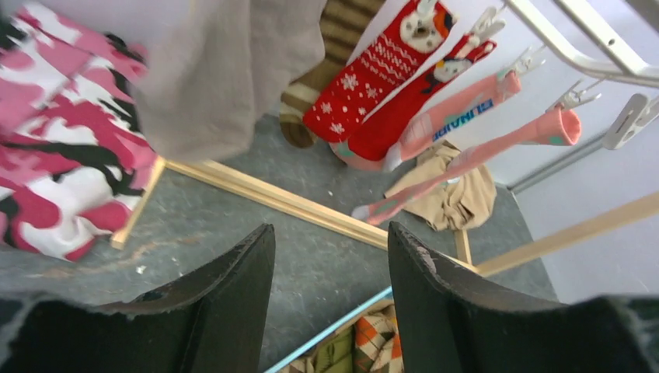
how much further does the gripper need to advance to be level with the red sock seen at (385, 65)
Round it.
31 centimetres or so.
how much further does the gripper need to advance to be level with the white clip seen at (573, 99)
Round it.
21 centimetres or so.
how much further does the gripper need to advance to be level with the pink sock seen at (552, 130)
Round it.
19 centimetres or so.
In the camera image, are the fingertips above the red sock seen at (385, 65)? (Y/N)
N.
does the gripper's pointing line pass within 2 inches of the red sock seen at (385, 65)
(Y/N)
N.
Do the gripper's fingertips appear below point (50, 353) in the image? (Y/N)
N.
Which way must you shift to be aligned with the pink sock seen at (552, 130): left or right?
Right for the pink sock seen at (552, 130).
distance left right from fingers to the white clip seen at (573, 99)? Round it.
Roughly 25 centimetres to the right.
